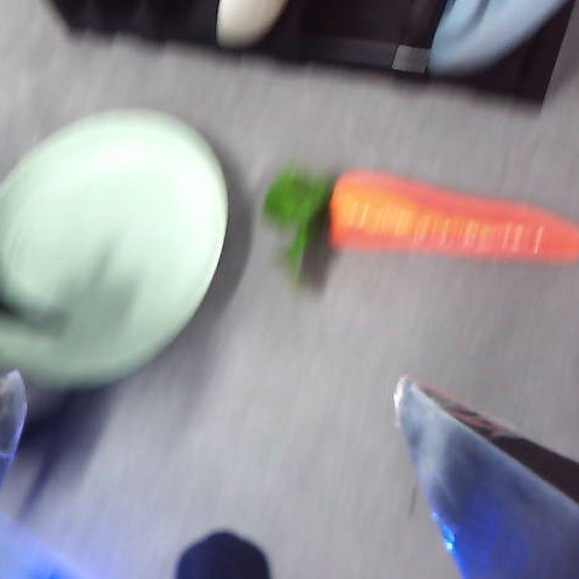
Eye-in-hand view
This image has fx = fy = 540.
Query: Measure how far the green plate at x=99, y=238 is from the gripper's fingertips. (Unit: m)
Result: 0.302 m
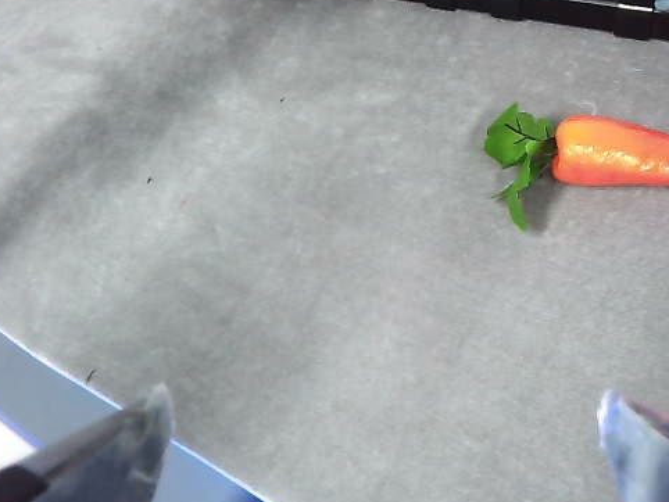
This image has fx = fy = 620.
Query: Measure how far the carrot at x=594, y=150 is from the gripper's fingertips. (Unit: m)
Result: 0.274 m
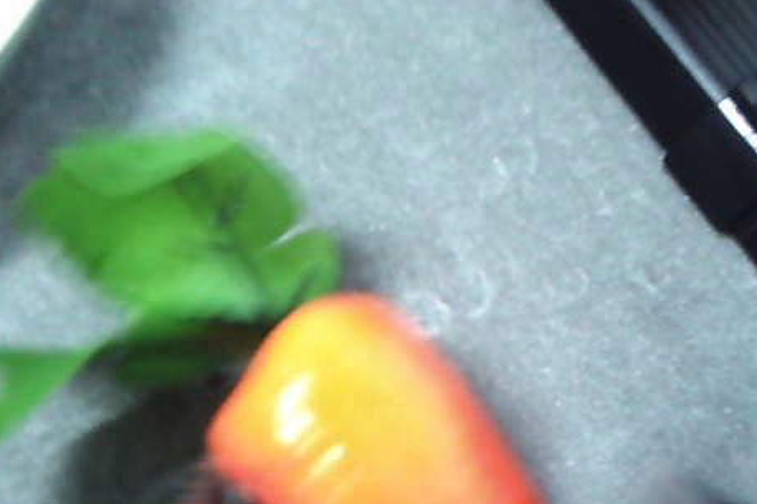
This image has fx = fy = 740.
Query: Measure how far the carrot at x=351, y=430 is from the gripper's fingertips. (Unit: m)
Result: 0.030 m
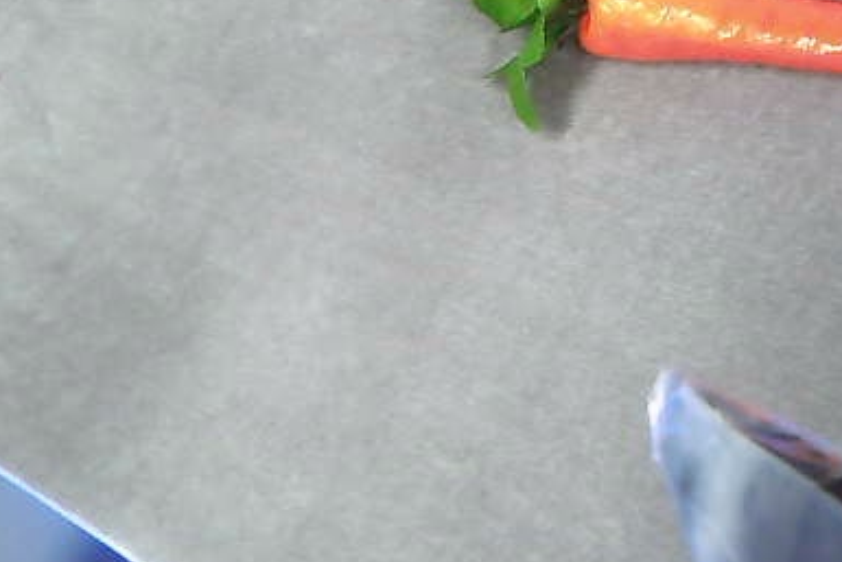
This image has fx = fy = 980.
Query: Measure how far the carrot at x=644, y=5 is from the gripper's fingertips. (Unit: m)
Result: 0.274 m
